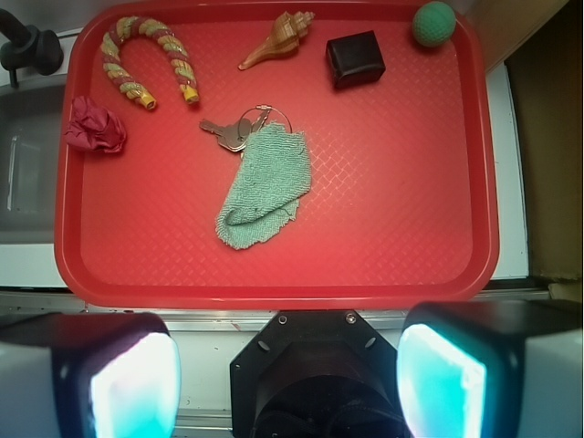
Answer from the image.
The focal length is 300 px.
Where in the image do you see any metal keys, and how far from the camera (in cm)? Answer: (234, 130), 30.4 centimetres
Give the pixel coordinates of the pale blue nubby terry cloth. Answer: (266, 187)
